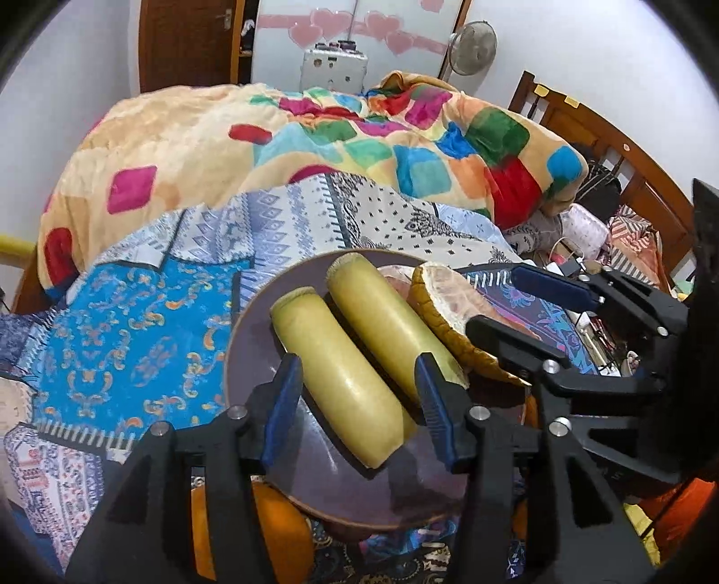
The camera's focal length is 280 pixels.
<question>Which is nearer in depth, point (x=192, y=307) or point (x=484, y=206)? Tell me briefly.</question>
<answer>Closer: point (x=192, y=307)</answer>
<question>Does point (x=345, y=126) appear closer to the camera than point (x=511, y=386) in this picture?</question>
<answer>no</answer>
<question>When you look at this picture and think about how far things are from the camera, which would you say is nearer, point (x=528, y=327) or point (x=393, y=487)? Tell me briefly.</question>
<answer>I'd say point (x=393, y=487).</answer>
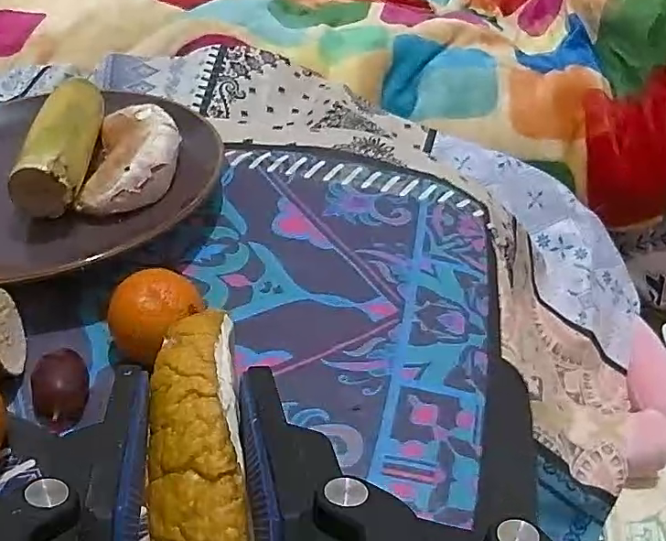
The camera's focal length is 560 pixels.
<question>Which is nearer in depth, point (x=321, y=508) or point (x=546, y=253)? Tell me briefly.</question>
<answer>Closer: point (x=321, y=508)</answer>
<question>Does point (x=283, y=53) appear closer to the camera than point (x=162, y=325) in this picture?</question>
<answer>no</answer>
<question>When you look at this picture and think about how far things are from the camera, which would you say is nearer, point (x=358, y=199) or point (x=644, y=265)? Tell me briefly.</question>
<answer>I'd say point (x=358, y=199).</answer>
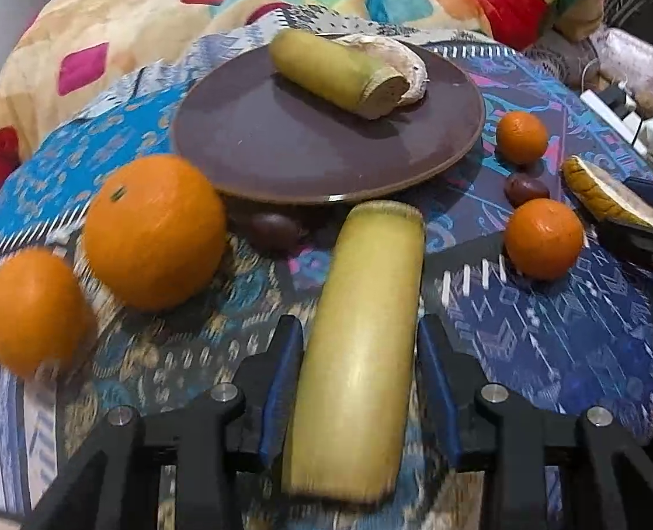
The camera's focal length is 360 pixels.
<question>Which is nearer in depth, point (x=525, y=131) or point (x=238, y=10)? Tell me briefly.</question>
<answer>Closer: point (x=525, y=131)</answer>
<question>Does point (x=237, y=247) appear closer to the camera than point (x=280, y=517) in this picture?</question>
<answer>no</answer>
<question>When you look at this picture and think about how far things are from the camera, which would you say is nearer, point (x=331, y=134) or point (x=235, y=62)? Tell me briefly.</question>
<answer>I'd say point (x=331, y=134).</answer>
